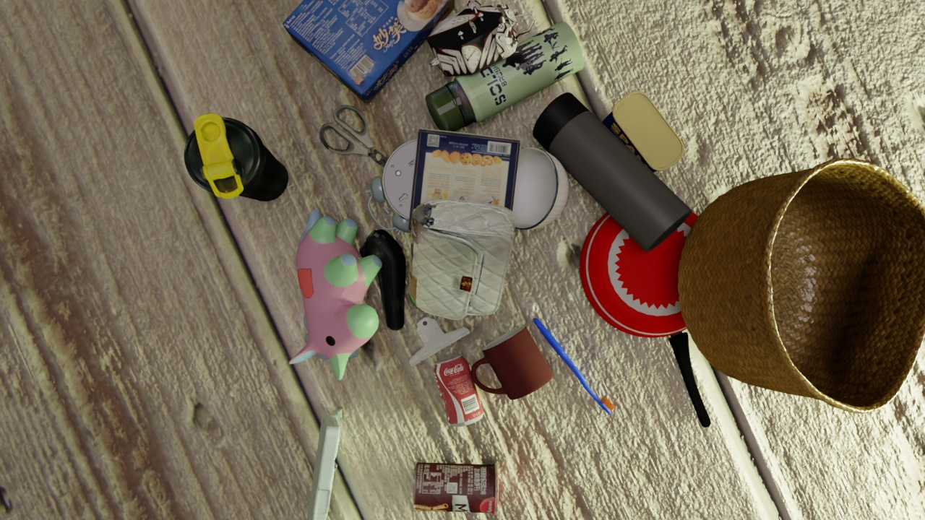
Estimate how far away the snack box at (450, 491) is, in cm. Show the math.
Edges: (414, 485), (496, 489)
Physical size across the view ≈ 11.9 cm
Apparent size = √((496 − 414)² + (489 − 485)²) = 82 px
Focal length ≈ 660 px
Depth = focal length × physical size / apparent size = 660 × 11.9 / 82 = 95.8 cm
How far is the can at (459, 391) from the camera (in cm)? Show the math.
Edges: (447, 359), (468, 425)
Physical size across the view ≈ 10.2 cm
Apparent size = √((468 − 447)² + (425 − 359)²) = 69 px
Depth = focal length × physical size / apparent size = 660 × 10.2 / 69 = 97.6 cm
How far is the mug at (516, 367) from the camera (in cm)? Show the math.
Edges: (478, 387), (540, 350)
Physical size across the view ≈ 10.5 cm
Apparent size = √((540 − 478)² + (387 − 350)²) = 72 px
Depth = focal length × physical size / apparent size = 660 × 10.5 / 72 = 96.2 cm
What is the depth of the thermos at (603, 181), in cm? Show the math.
Edges: (545, 107), (671, 233)
Physical size across the view ≈ 25.1 cm
Apparent size = √((671 − 545)² + (233 − 107)²) = 178 px
Depth = focal length × physical size / apparent size = 660 × 25.1 / 178 = 93.1 cm
